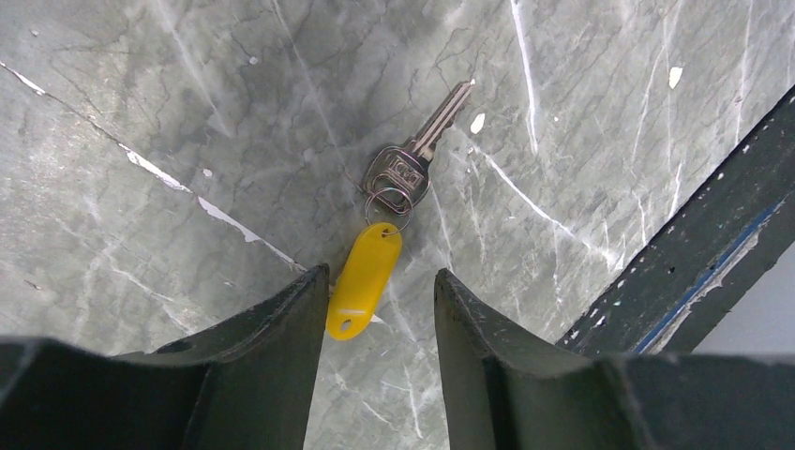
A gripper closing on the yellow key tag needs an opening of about 17 mm.
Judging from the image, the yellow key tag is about 49 mm long.
